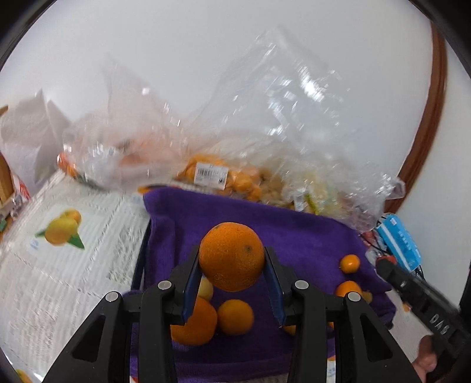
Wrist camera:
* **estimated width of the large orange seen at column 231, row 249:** 3.8cm
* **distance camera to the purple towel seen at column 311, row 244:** 27.6cm
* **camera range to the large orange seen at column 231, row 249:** 9.6cm
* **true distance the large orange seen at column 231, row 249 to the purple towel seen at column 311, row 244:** 22.8cm
